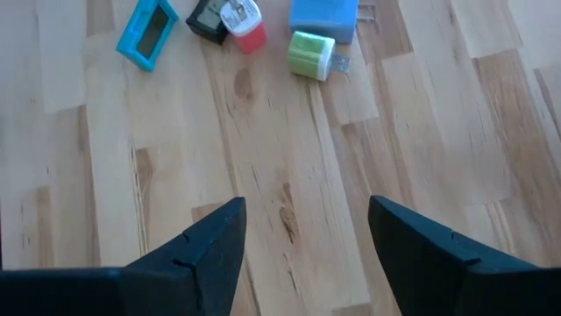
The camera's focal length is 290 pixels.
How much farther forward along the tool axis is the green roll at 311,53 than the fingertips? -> 14.7 cm.
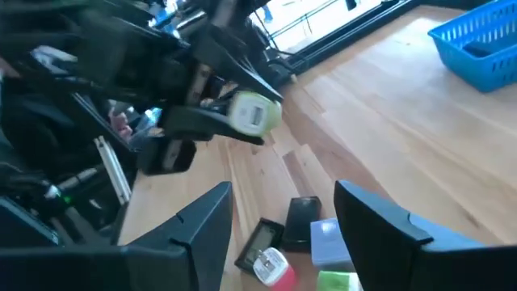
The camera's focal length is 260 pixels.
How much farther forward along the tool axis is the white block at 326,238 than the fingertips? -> 10.8 cm.
